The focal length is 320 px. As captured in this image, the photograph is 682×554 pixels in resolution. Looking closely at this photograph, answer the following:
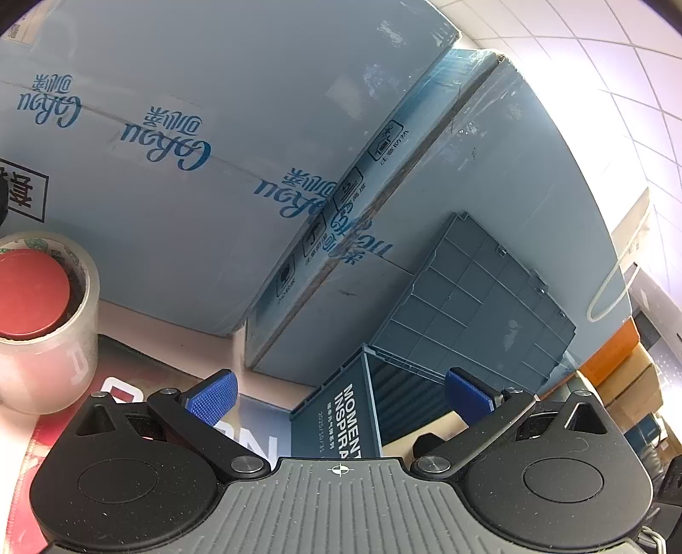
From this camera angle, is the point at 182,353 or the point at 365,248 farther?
the point at 182,353

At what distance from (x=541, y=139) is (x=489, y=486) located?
187 millimetres

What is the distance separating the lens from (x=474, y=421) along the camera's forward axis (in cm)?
10.7

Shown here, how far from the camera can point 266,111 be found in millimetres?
140

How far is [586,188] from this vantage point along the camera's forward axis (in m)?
0.17

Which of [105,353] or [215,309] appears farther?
[215,309]

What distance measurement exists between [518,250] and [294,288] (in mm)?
159

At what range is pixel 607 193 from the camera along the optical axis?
10.826 feet

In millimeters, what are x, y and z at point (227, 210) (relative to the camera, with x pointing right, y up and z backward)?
(-67, 49, -175)

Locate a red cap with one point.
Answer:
(30,294)

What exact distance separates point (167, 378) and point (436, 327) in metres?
0.18

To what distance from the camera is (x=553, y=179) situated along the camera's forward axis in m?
0.17

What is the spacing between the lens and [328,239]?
0.19 metres

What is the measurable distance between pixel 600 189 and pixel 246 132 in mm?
5389

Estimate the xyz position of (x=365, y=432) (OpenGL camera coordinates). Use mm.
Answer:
(12, -71, -155)

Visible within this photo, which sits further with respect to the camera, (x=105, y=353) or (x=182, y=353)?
(x=182, y=353)

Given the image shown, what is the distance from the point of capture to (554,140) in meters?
0.15

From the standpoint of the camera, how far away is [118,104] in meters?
0.11
